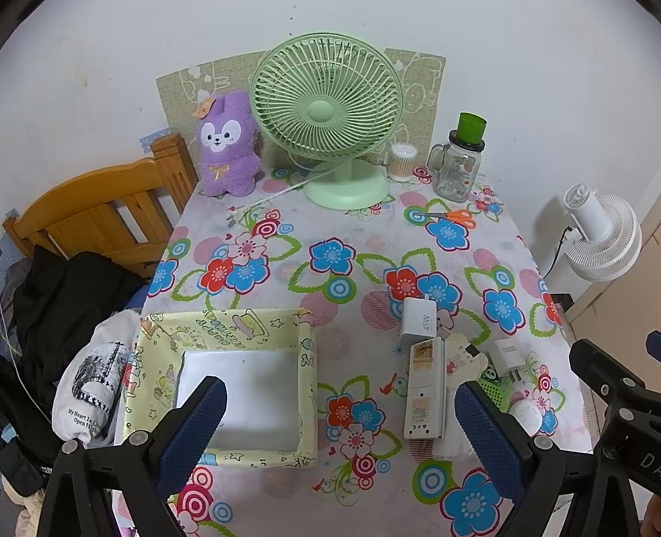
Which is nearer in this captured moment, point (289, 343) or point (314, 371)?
point (314, 371)

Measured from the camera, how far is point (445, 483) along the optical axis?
234mm

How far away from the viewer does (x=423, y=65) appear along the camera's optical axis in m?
0.442

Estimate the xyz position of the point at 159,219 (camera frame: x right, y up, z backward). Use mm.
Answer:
(-475, 149, -678)

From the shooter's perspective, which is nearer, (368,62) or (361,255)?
(368,62)

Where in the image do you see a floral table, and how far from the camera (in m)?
(336, 272), 0.428 m

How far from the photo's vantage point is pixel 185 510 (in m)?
0.211

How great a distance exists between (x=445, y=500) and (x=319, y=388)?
212 mm

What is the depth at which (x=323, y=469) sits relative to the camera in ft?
0.840

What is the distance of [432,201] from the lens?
544mm

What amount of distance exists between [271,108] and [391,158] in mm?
300

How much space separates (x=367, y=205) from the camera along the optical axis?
528mm

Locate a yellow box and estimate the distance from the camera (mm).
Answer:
[226, 327], 293 mm

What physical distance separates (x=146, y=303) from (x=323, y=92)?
425 millimetres

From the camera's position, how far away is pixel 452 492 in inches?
8.87

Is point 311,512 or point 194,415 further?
point 311,512

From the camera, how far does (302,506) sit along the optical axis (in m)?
0.227

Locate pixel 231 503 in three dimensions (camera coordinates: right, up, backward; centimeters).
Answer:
(-11.9, -26.5, -22.5)

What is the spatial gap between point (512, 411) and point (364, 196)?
0.441m
